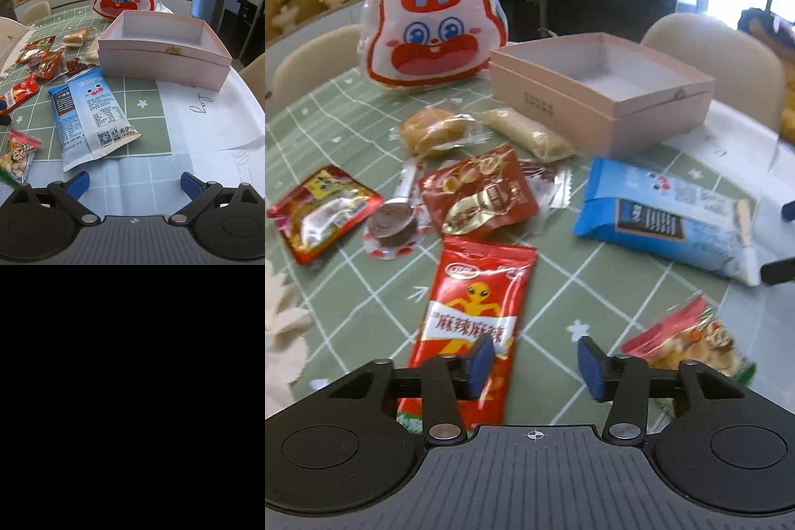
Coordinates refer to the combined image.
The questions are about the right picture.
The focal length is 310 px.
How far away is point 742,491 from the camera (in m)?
0.034

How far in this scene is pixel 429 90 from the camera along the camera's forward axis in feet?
1.234

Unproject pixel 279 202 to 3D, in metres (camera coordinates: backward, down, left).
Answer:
(-0.264, -0.074, 0.295)

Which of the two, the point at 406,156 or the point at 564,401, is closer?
the point at 564,401

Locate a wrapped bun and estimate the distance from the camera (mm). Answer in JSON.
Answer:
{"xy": [433, 131], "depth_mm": 251}

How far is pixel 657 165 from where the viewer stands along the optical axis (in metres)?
0.269

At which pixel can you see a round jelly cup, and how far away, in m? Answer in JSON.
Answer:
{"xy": [391, 222], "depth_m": 0.223}

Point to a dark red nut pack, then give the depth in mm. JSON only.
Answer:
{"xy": [479, 191], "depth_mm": 220}

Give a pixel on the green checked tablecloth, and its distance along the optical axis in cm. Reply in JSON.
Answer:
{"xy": [378, 285], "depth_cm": 20.6}

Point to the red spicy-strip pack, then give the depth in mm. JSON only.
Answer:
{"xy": [474, 323], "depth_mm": 183}

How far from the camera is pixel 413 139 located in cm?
25.7

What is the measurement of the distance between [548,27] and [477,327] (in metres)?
2.496

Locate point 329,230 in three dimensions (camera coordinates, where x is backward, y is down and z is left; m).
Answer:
(-0.226, -0.031, 0.176)

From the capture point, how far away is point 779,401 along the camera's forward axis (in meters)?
0.146

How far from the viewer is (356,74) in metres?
0.420

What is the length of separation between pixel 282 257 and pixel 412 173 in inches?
6.20

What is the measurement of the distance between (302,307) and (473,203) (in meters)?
0.165

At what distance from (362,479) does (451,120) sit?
11.23 inches

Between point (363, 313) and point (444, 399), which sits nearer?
point (444, 399)

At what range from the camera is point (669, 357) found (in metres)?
0.162

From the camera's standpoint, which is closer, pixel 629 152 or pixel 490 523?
pixel 490 523

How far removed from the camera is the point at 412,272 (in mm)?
211

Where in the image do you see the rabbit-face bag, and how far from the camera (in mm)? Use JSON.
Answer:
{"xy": [430, 41], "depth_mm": 313}
